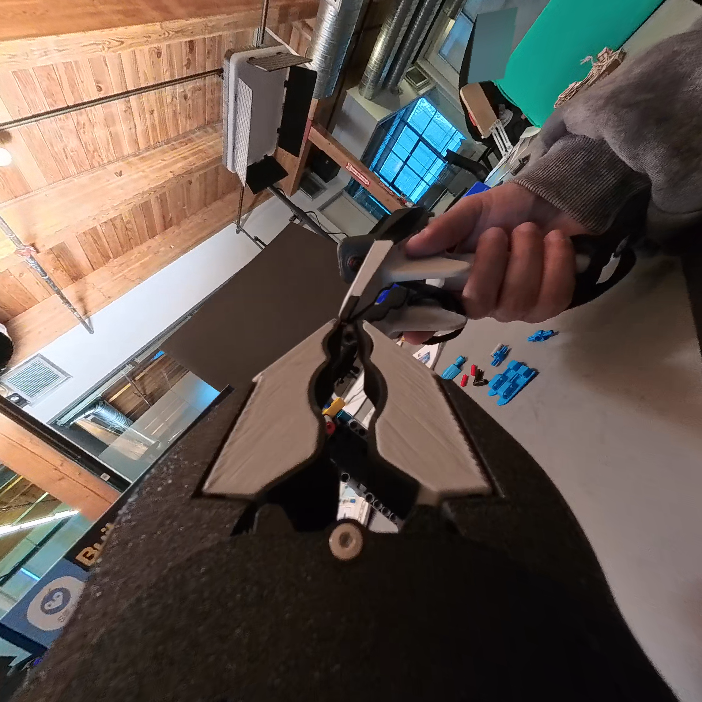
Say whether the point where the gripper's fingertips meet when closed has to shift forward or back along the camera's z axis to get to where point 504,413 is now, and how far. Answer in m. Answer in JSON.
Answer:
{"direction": "forward", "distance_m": 0.086}

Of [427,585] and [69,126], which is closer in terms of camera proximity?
[427,585]

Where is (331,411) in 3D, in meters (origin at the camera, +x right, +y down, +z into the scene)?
(-0.015, 0.048, 0.231)

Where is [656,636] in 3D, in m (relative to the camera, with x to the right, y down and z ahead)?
(0.105, 0.098, 0.101)

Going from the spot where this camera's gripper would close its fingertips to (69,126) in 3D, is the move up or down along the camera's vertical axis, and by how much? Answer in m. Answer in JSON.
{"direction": "up", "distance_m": 1.790}

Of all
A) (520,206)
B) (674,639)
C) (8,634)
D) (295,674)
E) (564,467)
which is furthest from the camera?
(8,634)

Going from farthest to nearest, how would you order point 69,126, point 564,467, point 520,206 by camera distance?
point 69,126
point 520,206
point 564,467

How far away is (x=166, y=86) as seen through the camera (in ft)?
8.891

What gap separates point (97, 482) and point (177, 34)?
3.284 meters

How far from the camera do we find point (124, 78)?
8.057 feet

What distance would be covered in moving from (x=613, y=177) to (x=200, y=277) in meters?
4.657

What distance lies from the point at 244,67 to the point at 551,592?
946mm

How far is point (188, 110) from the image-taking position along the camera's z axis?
316.9 cm

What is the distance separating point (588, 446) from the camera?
16.4cm

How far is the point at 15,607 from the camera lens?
0.971ft

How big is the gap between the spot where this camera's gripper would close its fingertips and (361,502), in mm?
239

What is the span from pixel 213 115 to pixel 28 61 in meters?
2.164

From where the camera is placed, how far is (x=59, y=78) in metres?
2.112

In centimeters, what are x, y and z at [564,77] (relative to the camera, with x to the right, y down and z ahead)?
(73.0, -93.6, 100.8)

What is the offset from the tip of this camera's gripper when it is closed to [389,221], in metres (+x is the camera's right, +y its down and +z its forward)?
(0.025, -0.070, 0.040)

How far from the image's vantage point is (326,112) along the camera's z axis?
187.70 inches

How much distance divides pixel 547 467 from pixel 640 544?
57 millimetres

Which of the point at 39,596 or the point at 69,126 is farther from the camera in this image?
the point at 69,126

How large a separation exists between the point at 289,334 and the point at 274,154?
5.477m

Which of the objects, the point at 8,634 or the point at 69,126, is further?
the point at 69,126

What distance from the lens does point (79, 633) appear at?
0.146 feet

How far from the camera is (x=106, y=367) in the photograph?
11.004 feet
